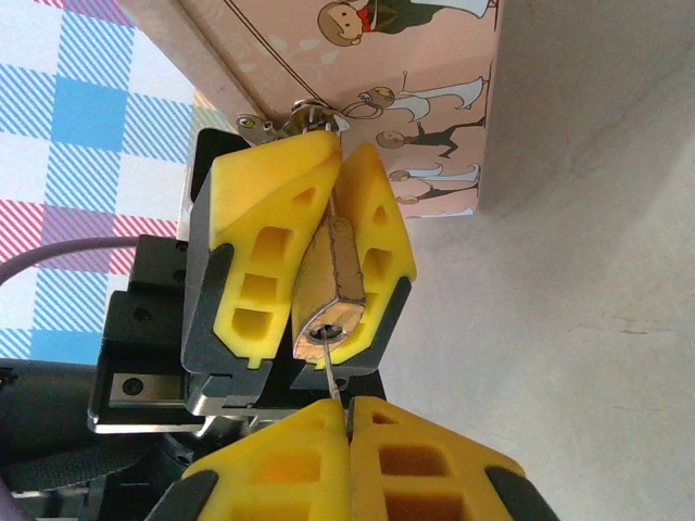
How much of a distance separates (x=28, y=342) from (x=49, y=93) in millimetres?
340

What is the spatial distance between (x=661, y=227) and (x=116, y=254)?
639 mm

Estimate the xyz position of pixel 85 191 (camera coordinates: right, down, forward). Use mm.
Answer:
(-359, -98, 591)

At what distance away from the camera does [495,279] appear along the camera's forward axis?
219 mm

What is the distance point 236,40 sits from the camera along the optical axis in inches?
4.30

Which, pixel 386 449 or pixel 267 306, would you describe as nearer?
pixel 386 449

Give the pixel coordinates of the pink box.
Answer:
(413, 98)

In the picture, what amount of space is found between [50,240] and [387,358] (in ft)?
1.702

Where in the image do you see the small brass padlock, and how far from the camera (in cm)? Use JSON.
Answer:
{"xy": [339, 284], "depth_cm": 9.6}

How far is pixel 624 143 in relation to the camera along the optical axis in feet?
0.527

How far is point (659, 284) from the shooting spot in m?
0.144

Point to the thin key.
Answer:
(331, 380)

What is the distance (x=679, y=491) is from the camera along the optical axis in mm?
132

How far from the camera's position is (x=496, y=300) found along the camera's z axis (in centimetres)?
21.7

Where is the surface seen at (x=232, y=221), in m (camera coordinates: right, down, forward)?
(-0.026, -0.009, 0.099)

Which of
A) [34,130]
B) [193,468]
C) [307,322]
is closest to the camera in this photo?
[193,468]

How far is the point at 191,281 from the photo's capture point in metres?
0.114

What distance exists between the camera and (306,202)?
0.341 feet

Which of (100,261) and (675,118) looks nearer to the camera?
(675,118)

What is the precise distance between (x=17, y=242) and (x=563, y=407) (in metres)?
0.666
